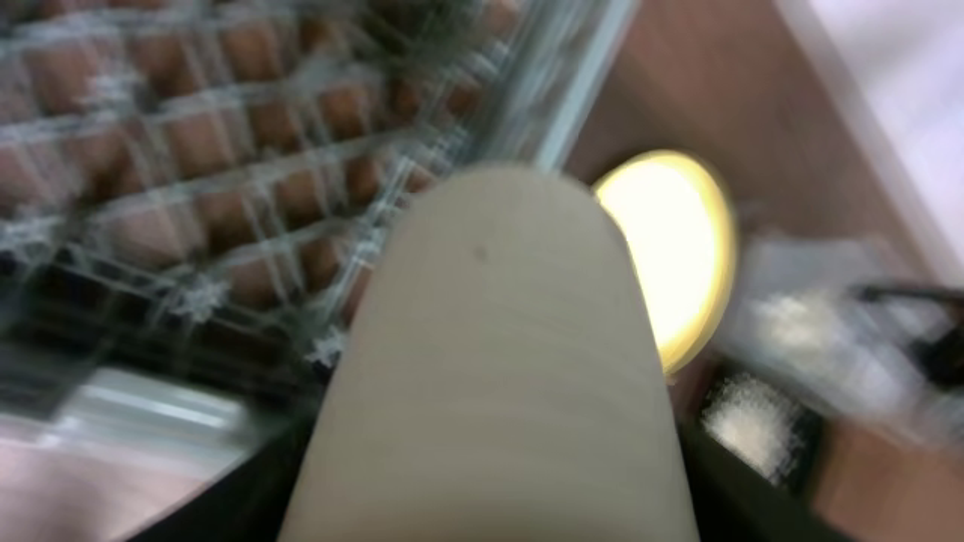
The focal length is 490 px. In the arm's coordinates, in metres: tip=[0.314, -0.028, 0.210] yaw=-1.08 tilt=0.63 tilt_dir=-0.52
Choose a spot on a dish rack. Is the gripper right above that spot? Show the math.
Dish rack: at (118, 300)
Going straight down, the gripper lands at: (286, 285)
Gap right in the image: about -0.077 m
Gap up in the image: about -0.002 m
Image right, in the arm's axes = (cos(yaw), sin(yaw)) = (cos(-1.08), sin(-1.08)) = (0.471, -0.882)
Image up, in the arm's axes = (-sin(yaw), cos(yaw)) = (0.882, 0.471)
Move = gap right * image right + gap up * image up = -0.077 * (0.471, -0.882) + (-0.002) * (0.882, 0.471) = (-0.038, 0.067) m
Target = tip + move = (0.314, -0.028) + (-0.038, 0.067) = (0.276, 0.039) m
Length of the move = sqrt((-0.038)^2 + 0.067^2) = 0.077 m
Lined up (within 0.02 m)? 0.077 >= 0.02, so no
